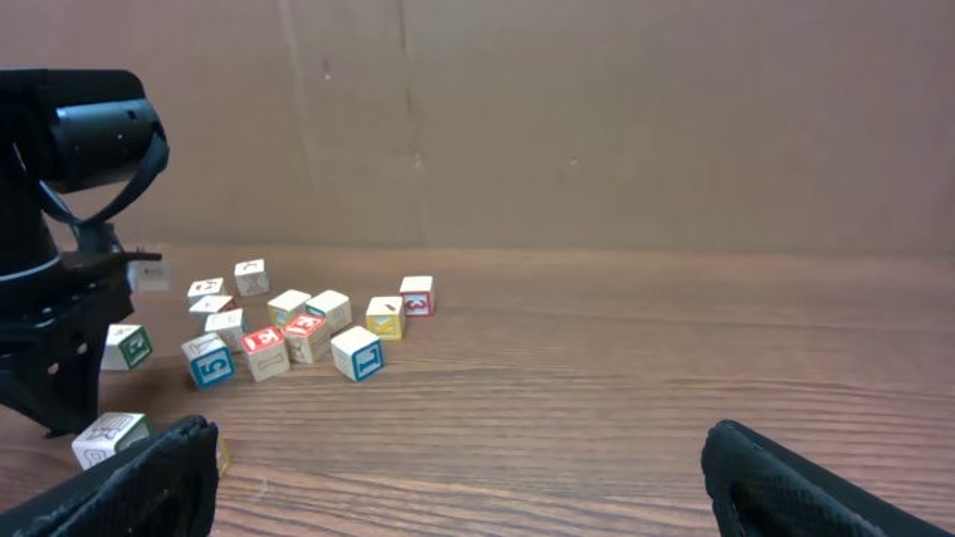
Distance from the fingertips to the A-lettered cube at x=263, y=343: 14 inches.
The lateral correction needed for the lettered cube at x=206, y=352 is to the left.
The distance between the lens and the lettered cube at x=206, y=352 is 16 inches.
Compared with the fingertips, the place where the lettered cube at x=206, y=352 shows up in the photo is higher.
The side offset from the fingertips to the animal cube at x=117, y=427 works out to 9 inches left.
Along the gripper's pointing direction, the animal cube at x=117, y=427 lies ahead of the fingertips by 7 inches.
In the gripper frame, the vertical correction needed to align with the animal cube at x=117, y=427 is 6 inches down.
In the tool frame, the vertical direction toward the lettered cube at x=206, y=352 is down.
